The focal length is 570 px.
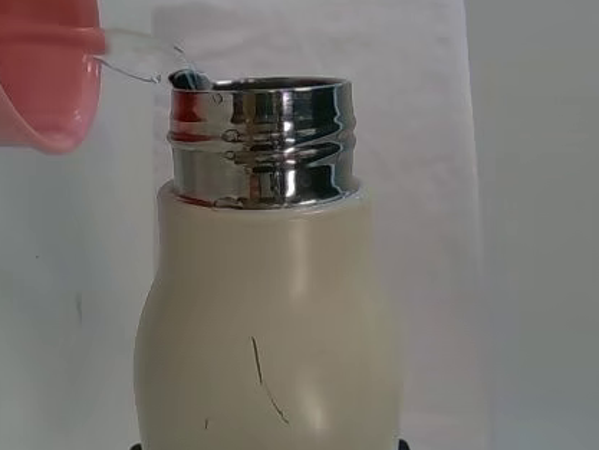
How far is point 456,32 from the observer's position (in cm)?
59.4

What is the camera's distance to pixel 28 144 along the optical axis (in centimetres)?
11.1

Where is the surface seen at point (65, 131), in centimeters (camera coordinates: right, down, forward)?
(-5.4, -2.2, 12.9)

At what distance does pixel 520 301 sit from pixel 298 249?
0.65 metres

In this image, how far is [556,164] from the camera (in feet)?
2.28

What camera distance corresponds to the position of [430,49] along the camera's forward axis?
1.925 feet

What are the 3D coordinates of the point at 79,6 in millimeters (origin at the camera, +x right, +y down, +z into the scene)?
(-56, -56, 144)

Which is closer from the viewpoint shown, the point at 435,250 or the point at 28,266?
the point at 28,266

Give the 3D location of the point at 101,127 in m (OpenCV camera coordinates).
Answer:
(-0.135, -0.066, 0.380)

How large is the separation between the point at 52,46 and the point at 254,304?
0.09 meters

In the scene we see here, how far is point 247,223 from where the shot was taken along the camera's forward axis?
121 mm

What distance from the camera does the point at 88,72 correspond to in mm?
144

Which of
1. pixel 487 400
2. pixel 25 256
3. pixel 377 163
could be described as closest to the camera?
pixel 25 256

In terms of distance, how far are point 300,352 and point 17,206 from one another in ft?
0.63

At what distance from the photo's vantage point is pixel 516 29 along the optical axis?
2.237ft

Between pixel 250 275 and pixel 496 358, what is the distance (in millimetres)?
659

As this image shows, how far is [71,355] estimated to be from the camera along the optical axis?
12.03 inches

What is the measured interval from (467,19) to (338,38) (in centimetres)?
16.7

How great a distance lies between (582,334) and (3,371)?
66.7cm

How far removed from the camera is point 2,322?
0.23 meters

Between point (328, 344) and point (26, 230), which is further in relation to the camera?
point (26, 230)

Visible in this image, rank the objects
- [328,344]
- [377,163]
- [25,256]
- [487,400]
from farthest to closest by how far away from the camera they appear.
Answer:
[377,163], [487,400], [25,256], [328,344]

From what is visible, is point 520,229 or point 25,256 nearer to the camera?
point 25,256
